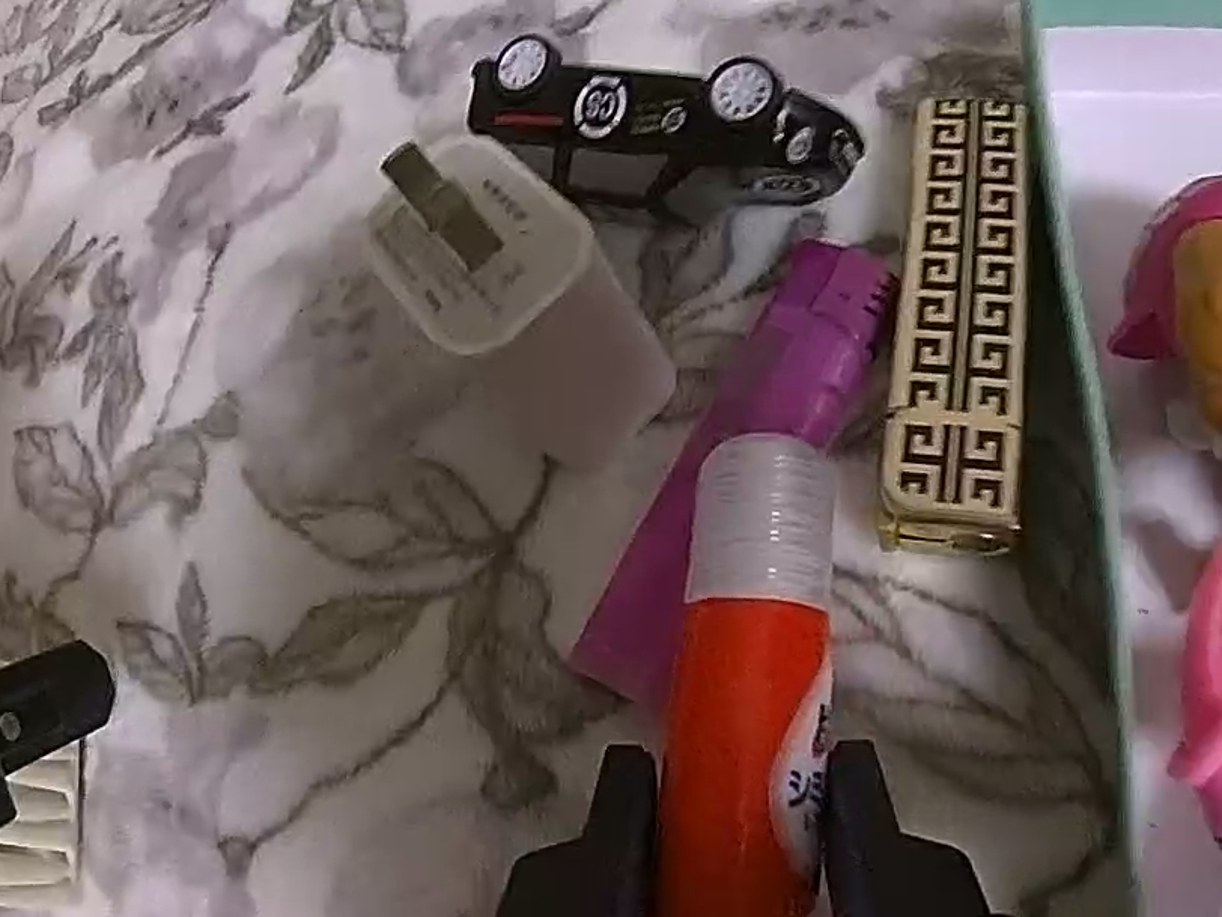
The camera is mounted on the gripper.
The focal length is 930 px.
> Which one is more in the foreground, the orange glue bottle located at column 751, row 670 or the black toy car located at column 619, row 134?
The orange glue bottle.
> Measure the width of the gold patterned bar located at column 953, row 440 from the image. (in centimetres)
~1.9 cm.
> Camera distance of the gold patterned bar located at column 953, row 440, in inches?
~5.0 in.
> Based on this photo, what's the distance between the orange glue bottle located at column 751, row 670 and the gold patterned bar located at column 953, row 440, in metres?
~0.045 m.
